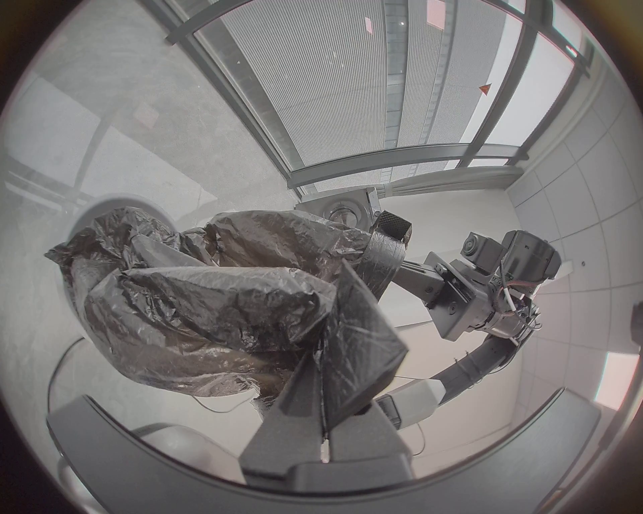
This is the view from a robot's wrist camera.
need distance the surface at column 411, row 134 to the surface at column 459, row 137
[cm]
Looks like 53.9 centimetres.
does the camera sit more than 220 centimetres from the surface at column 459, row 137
No.
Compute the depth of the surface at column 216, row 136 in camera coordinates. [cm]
Estimated at 65.9 centimetres.
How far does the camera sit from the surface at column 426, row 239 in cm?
The depth is 186.7 centimetres.
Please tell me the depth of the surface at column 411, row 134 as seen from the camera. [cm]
Roughly 119.8 centimetres from the viewpoint.
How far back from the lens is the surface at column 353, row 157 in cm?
Maybe 148.4 centimetres.
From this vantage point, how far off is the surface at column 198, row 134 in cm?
The surface at column 198, row 134 sits about 54.4 centimetres away.
